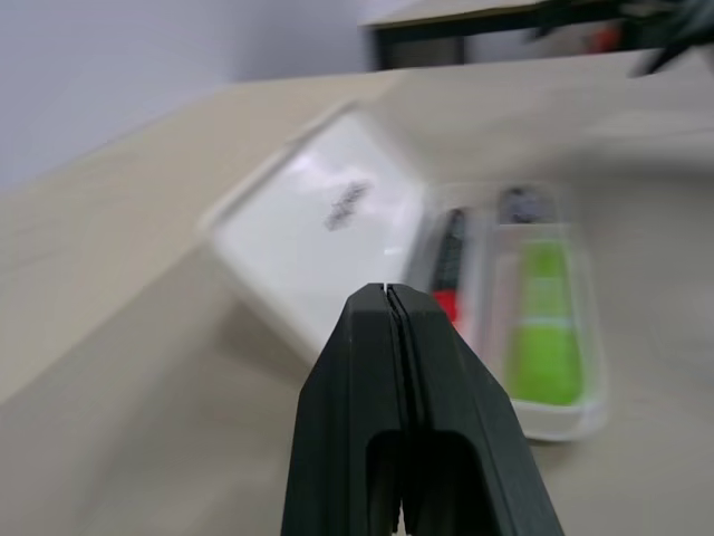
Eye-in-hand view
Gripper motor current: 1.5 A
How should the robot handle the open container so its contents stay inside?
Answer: Keep it level and move slowly
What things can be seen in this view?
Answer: A dark gripper, an open white case holding a bright green item and a black and red item, and a pale tabletop are in view.
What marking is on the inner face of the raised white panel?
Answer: A small dark smudge-like mark
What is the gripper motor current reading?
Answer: 1.5 A
From this vantage point, how far off is the lid located at (x=324, y=223)?
Answer: 22.4 centimetres
